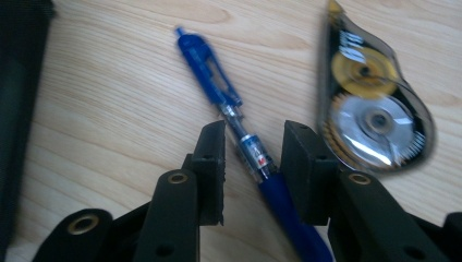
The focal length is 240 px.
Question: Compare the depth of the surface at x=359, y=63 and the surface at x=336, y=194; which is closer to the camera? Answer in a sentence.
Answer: That's the surface at x=336, y=194.

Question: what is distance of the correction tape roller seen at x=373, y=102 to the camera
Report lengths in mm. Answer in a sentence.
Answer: It's roughly 108 millimeters from the lens.

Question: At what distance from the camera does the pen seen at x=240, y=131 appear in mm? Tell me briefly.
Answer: Estimated at 114 millimeters.

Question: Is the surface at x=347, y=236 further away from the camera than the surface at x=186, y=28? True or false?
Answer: false

